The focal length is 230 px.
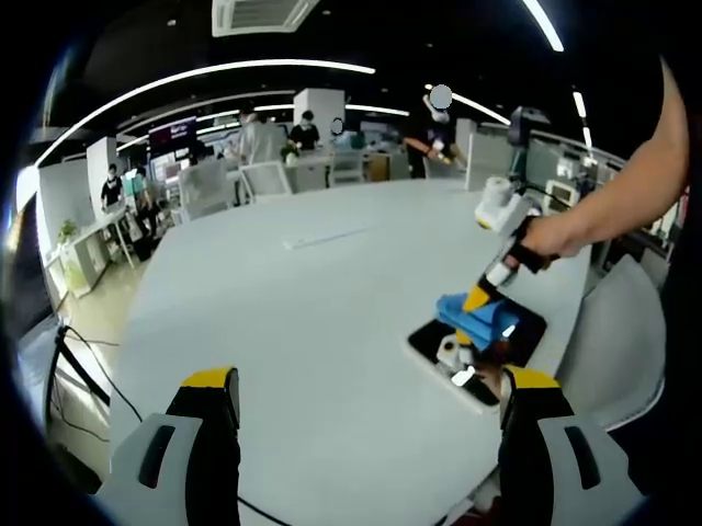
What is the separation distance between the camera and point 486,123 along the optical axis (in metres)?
4.798

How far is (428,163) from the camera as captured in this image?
1.571 m

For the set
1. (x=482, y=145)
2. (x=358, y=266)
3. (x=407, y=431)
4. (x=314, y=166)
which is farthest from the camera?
(x=314, y=166)

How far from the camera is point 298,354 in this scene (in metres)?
0.294

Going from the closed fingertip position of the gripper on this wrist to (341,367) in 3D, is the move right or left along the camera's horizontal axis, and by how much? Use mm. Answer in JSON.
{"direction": "left", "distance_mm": 25}

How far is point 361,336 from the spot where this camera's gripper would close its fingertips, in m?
0.207

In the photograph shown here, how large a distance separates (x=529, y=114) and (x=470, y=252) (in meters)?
6.419

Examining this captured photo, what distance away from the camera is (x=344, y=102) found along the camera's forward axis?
15.750 feet

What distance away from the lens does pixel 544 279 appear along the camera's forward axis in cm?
43.9

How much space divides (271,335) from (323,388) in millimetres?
122

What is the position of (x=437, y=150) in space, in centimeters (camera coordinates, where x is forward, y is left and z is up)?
(148.1, -53.4, 85.1)

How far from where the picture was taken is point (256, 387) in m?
0.242

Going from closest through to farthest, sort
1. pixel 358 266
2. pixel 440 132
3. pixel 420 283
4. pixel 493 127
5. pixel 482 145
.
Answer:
pixel 420 283
pixel 358 266
pixel 482 145
pixel 440 132
pixel 493 127

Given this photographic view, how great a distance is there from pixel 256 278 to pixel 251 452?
1.157 ft

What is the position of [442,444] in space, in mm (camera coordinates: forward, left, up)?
(182, -83, -185)

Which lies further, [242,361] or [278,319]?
[278,319]

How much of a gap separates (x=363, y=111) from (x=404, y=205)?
5317 millimetres

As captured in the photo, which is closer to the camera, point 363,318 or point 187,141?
point 363,318

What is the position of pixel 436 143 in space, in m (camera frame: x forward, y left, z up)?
(1.464, -0.527, 0.908)

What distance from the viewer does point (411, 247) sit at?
22.76 inches

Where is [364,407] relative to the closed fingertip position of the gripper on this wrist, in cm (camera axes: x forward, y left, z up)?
(10.5, -0.4, -10.6)

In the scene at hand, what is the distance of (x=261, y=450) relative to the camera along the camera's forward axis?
0.171 meters

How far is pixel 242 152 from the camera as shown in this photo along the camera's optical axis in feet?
6.417

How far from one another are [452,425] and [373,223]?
61.5 cm

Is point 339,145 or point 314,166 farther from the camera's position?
point 339,145

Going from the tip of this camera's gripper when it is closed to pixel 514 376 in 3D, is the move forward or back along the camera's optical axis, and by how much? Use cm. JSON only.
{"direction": "back", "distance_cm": 4.3}

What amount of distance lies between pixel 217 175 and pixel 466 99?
5480 mm
